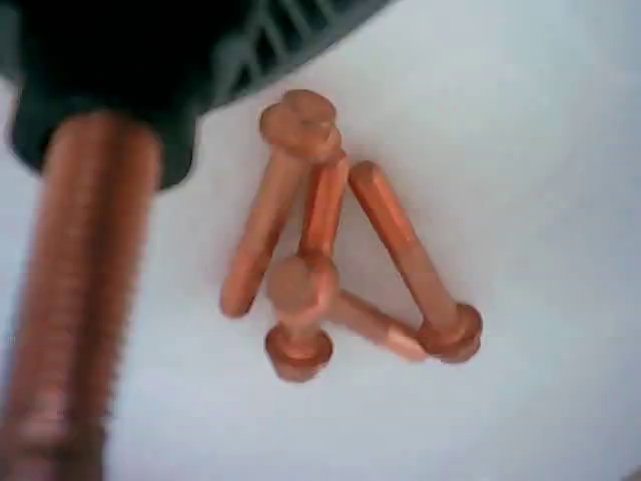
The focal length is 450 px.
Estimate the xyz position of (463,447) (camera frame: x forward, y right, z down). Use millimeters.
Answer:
(170, 55, 80)

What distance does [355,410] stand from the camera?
0.155m

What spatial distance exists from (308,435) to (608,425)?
0.399 feet

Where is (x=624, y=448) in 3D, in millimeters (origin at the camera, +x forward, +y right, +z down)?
(179, 123, 85)

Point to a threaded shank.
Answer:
(70, 302)

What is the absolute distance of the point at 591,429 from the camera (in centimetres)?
18.2

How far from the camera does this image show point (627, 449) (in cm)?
17.9

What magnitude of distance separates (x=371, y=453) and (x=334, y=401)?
24mm

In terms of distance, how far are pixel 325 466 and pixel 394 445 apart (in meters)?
0.025

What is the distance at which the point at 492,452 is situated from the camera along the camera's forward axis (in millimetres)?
180

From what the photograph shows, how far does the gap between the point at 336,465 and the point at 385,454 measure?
0.018 meters

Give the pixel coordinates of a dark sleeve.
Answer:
(176,150)

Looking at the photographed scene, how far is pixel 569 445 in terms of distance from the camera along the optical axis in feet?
0.599

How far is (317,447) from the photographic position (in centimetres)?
15.9

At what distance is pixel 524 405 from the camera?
0.614 ft

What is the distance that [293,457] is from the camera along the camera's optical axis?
16.3 centimetres
